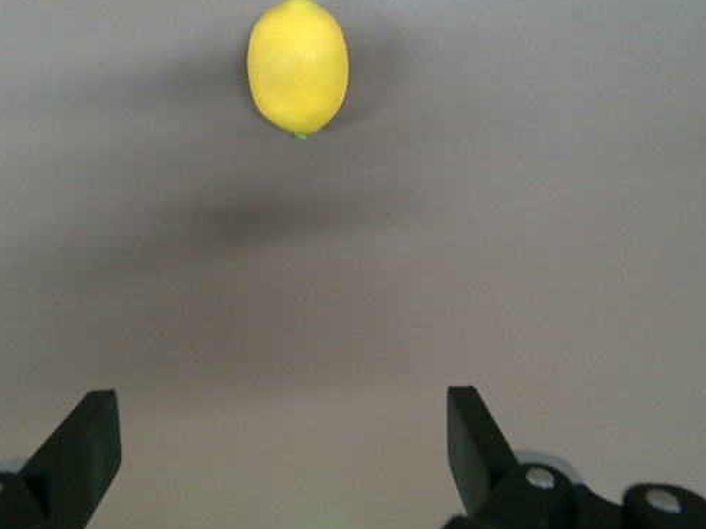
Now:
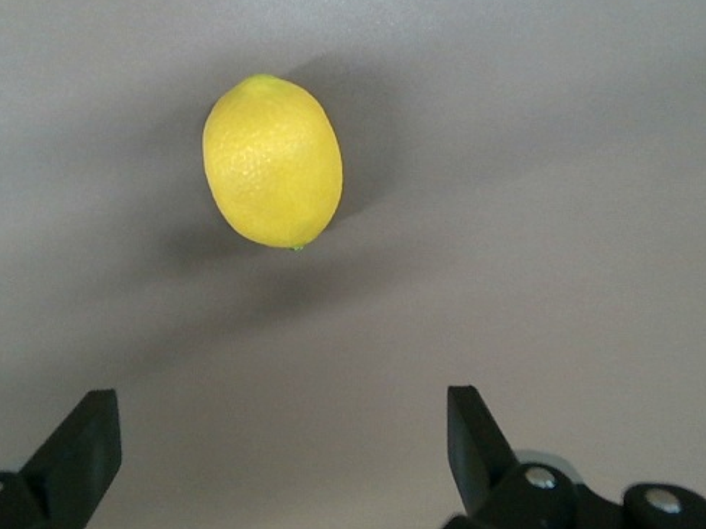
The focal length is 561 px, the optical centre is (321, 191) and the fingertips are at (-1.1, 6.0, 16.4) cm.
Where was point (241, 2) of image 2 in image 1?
out of view
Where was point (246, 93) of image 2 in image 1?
[289, 8]
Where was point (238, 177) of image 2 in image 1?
[272, 67]
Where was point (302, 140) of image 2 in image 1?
[323, 49]
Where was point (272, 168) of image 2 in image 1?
[298, 65]
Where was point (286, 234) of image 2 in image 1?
[297, 119]
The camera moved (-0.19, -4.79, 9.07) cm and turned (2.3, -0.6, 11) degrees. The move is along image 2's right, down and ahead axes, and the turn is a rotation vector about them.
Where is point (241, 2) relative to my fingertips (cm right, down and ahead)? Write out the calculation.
In image 1: out of view, so can't triangulate
Depth by eye: about 27.5 cm
Right of the camera = (x - centre x) * depth / focal length = (241 - 321) * 27.5 / 561 = -3.9 cm
Down from the camera = (y - centre y) * depth / focal length = (2 - 191) * 27.5 / 561 = -9.3 cm
From the fingertips = (right, down, depth) - fingertips = (-3.9, -9.3, 27.5) - (-1.1, 6.0, 16.4) = (-2.8, -15.3, 11.1) cm
Would the fingertips close on that exact spot? no
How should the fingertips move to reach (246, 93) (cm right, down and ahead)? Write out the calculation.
In image 1: (289, 8)
Lens distortion: small
With the camera's turn undone = (289, 8) rotated by (-2.3, 0.6, -11) degrees = (263, 41)
Disparity in y = 41 - 93 = -52 px
Pixels from centre = 41 - 191 = -150 px
Depth = (focal length * move down - pixels from centre * move ahead) / disparity = (561 * (-4.79) - (-150) * 9.07) / (-52) = (-2687.19 - (-1360.5)) / (-52) = -1326.69 / (-52) = 25.5 cm
Right of the camera = (x - centre x) * depth / focal length = (246 - 321) * 25.5 / 561 = -3.4 cm
Down from the camera = (y - centre y) * depth / focal length = (93 - 191) * 25.5 / 561 = -4.5 cm
From the fingertips = (right, down, depth) - fingertips = (-3.4, -4.5, 25.5) - (-1.1, 6.0, 16.4) = (-2.3, -10.5, 9.1) cm
Would the fingertips close on that exact spot? no
